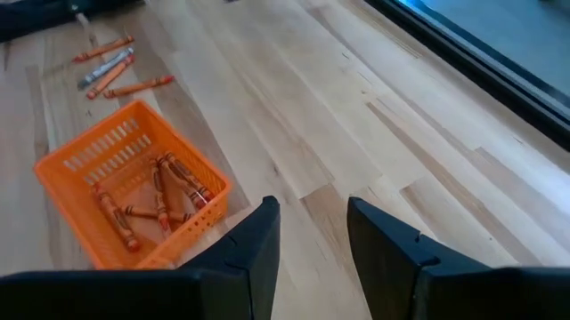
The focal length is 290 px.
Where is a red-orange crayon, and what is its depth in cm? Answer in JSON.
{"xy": [119, 68], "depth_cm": 40.6}
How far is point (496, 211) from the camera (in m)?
0.276
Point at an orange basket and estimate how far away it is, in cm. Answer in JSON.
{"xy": [103, 158], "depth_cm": 29.5}
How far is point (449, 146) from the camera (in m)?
0.317
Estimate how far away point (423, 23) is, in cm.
41.2
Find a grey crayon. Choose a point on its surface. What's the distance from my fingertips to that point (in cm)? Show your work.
Where the fingertips would meet: at (318, 209), depth ≈ 10.9 cm
Grey crayon: at (101, 70), depth ≈ 40.0 cm
Ahead = object depth - fingertip depth = 40.0 - 10.9 = 29.1 cm
Right of the fingertips ≈ -27.4 cm
Down from the fingertips ≈ -14.4 cm
Straight-line distance = √(ahead² + right² + down²) = √(29.1² + (-27.4)² + (-14.4)²) = 42.5 cm
